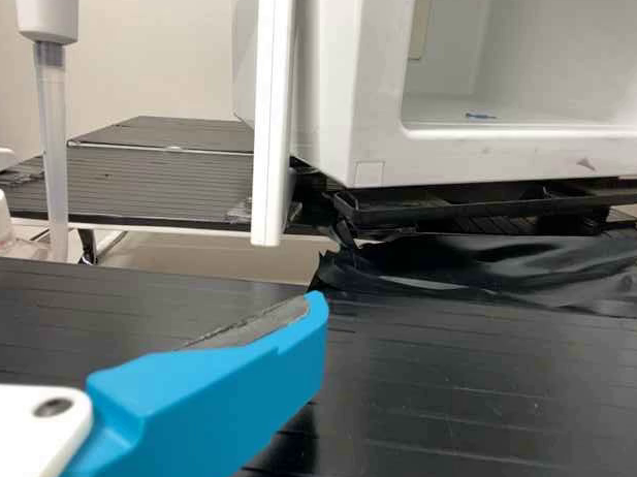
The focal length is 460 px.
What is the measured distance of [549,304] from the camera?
0.30 m

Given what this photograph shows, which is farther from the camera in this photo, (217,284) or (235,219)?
(235,219)

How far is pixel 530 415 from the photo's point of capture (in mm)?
192

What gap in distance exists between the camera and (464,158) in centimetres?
30.6

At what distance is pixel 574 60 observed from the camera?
448 mm

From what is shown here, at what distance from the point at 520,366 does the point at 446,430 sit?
0.06m

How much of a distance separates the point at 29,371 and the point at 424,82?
51.3 centimetres

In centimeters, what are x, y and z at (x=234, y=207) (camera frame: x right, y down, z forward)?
(-7.3, -2.8, 40.8)

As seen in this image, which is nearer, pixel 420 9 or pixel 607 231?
pixel 607 231

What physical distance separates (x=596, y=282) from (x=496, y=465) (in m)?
0.21

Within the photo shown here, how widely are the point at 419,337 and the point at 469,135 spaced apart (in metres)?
0.14

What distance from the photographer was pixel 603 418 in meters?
0.19

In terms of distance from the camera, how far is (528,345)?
23.7cm

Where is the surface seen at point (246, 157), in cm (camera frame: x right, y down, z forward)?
(-8.9, -10.0, 57.2)

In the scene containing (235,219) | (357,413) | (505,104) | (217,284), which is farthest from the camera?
(505,104)

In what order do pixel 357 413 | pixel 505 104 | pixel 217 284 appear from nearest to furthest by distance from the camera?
pixel 357 413, pixel 217 284, pixel 505 104

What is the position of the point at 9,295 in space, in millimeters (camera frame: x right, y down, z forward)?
(-168, 31, 255)

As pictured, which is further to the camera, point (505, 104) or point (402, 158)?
point (505, 104)

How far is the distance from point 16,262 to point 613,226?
0.45 m

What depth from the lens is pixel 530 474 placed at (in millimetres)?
164

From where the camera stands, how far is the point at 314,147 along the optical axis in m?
0.32

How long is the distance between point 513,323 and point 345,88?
162 mm

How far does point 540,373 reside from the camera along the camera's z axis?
0.715ft
